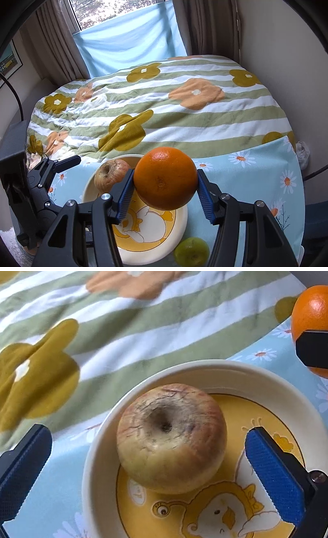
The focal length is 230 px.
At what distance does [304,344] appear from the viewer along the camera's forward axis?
0.100 m

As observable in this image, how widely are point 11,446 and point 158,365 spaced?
32.4 centimetres

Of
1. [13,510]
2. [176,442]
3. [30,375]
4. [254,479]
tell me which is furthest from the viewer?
[30,375]

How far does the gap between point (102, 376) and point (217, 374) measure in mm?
281

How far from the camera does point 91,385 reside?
0.409m

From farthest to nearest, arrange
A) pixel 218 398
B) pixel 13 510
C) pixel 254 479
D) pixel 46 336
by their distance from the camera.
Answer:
pixel 46 336 > pixel 218 398 > pixel 254 479 > pixel 13 510

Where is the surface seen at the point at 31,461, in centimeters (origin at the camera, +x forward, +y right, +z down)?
(8.7, -5.7, 2.8)

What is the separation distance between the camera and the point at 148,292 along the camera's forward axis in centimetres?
51.6

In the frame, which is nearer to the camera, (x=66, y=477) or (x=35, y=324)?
(x=66, y=477)

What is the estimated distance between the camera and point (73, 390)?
39.7cm

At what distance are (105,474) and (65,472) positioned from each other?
4.7cm

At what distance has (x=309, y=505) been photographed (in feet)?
0.199

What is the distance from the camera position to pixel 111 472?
16.4 centimetres

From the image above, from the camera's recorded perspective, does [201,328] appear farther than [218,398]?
Yes

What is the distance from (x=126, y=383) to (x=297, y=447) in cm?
31.5

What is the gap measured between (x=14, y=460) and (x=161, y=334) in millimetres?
443

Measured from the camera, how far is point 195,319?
50.6 centimetres

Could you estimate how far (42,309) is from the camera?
0.496 metres

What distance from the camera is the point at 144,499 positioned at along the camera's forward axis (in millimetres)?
166

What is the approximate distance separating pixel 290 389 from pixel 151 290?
464mm

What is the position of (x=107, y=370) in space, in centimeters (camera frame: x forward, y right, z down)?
(42.6, -10.7, -6.2)

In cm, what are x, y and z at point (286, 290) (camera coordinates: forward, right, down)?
(52.4, 35.5, -30.2)
